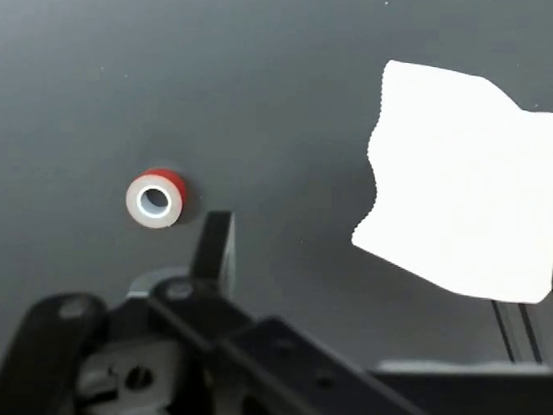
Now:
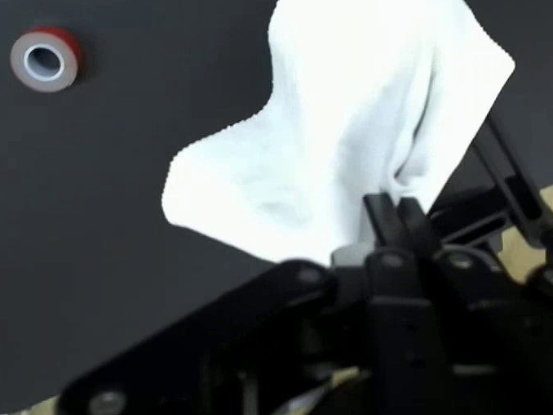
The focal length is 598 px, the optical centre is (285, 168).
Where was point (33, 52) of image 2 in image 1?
[146, 192]
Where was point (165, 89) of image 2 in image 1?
[245, 249]
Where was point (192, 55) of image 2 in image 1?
[279, 227]
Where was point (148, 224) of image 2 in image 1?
hidden
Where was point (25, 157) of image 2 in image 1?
[102, 272]
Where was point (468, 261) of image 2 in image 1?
on the gripper
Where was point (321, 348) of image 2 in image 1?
on the gripper
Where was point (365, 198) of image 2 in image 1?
moved
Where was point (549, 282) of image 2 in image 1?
on the gripper
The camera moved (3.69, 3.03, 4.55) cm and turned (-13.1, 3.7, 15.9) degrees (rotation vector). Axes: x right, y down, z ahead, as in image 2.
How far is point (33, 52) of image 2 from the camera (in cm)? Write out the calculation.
Same point in image 1: (146, 192)
Lens distortion: small
With the camera's turn undone = (146, 192) rotated by (13.1, -3.7, -15.9) degrees = (96, 99)
Shift in x = 96 − 33 = 63 px
Pixels from centre = 96 − 285 = -189 px
Depth = (focal length × move right − pixels from centre × move ahead) ÷ shift = (598 × 3.69 − (-189) × 4.55) ÷ 63 = (2206.62 − (-859.95)) ÷ 63 = 3066.57 ÷ 63 = 48.7 cm
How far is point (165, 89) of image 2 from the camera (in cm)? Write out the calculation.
Same point in image 1: (245, 249)
Lens distortion: small
With the camera's turn undone = (245, 249) rotated by (13.1, -3.7, -15.9) degrees = (212, 127)
Shift in x = 212 − 165 = 47 px
Pixels from centre = 212 − 285 = -73 px
Depth = (focal length × move right − pixels from centre × move ahead) ÷ shift = (598 × 3.69 − (-73) × 4.55) ÷ 47 = (2206.62 − (-332.15)) ÷ 47 = 2538.77 ÷ 47 = 54.0 cm
